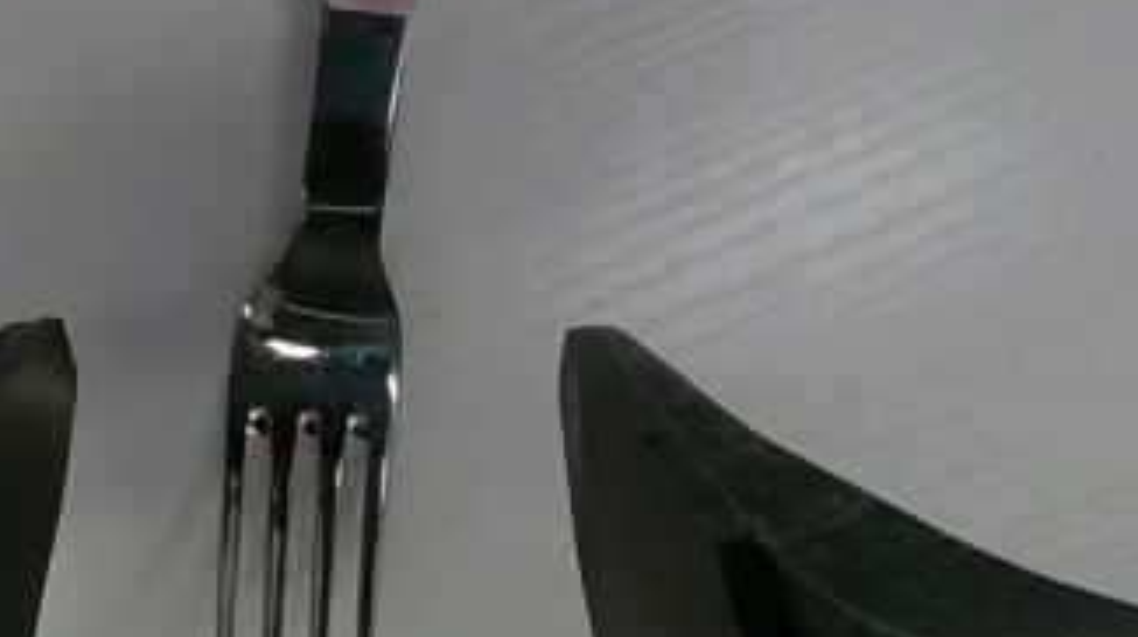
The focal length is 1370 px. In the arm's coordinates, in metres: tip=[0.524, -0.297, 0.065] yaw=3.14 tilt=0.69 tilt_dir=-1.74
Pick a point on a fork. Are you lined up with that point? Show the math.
Fork: pixel (351, 110)
Where the gripper would land, going straight down: (287, 261)
Offset right in the picture ≈ 0.008 m
Offset up in the picture ≈ 0.021 m
Picture right, in the arm's axes = (cos(yaw), sin(yaw)) = (cos(3.14), sin(3.14)) = (-1.000, 0.002)
Picture up, in the arm's axes = (-sin(yaw), cos(yaw)) = (-0.002, -1.000)
Move = offset right × picture right + offset up × picture up = 0.008 × (-1.000, 0.002) + 0.021 × (-0.002, -1.000) = (-0.008, -0.021) m
Target = tip + move = (0.524, -0.297) + (-0.008, -0.021) = (0.516, -0.318) m
Distance to move = √((-0.008)² + (-0.021)²) = 0.022 m
Lined up (within 0.02 m)? 0.022 ≥ 0.02, so no
